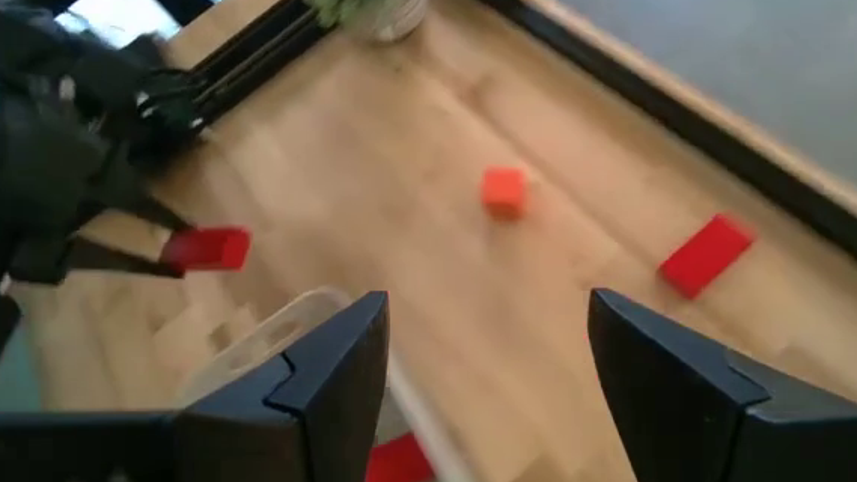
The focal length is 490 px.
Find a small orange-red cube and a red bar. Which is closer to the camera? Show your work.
Small orange-red cube: at (506, 190), depth ≈ 37.6 cm
Red bar: at (705, 252), depth ≈ 33.6 cm
Comparison: 33.6 < 37.6
Closer: red bar
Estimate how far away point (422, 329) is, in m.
0.38
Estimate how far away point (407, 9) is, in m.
0.49
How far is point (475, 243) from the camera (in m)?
0.40
